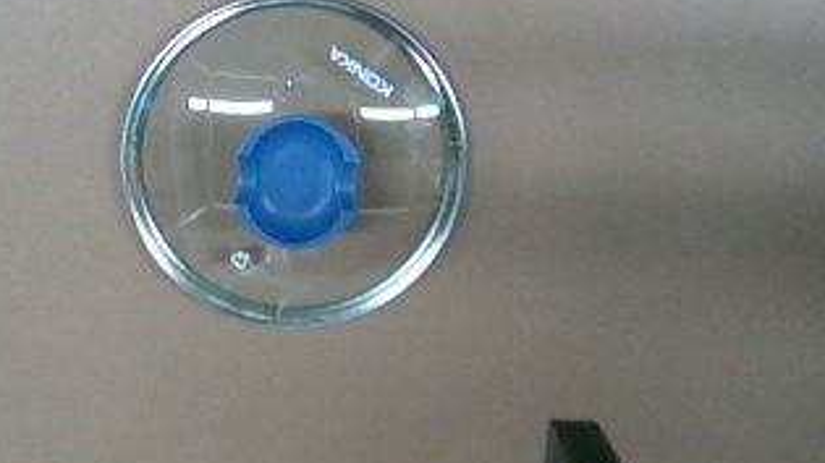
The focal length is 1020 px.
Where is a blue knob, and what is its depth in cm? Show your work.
Pixel: (294, 194)
Endpoints: (294, 247), (301, 117)
Apparent span = √((301 - 294)² + (247 - 117)²) = 130 px
True span ≈ 5.9 cm
Distance = focal length × true span / apparent span = 1020 × 5.9 / 130 = 46.3 cm
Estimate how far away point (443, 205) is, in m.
0.522
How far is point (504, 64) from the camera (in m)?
0.516
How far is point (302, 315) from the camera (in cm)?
53.0
